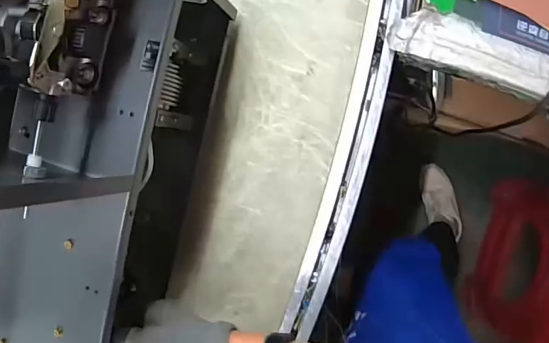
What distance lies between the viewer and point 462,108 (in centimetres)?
81.7

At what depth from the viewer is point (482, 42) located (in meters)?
0.436

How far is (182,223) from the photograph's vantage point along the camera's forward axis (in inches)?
19.73

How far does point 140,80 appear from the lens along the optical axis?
1.109 feet

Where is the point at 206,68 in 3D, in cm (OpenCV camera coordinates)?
(-7.6, -11.7, 48.5)

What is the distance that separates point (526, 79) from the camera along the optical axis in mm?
428

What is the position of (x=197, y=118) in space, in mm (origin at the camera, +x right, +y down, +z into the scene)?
(-88, -61, 496)

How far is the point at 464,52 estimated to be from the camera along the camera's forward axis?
439 millimetres

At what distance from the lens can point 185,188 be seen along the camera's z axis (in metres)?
0.499

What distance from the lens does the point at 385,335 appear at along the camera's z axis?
58.0cm

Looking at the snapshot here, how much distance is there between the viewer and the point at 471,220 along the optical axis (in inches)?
44.89

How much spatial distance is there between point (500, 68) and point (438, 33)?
83mm

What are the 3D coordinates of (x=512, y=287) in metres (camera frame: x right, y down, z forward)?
(0.535, 0.249, 0.835)
